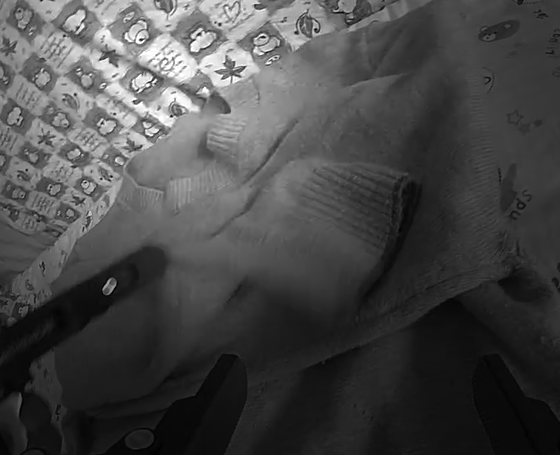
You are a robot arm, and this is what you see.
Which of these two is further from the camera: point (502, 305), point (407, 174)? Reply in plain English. Point (407, 174), I'd say.
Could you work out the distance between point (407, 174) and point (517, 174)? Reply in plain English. Roughly 5.3 cm.
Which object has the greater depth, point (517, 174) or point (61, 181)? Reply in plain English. Point (61, 181) is more distant.
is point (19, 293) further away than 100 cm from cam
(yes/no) No
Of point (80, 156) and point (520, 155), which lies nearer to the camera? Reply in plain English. That's point (520, 155).
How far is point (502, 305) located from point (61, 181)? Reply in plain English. It's about 53.2 cm.
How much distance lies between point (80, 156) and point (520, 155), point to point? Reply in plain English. roughly 47.1 cm
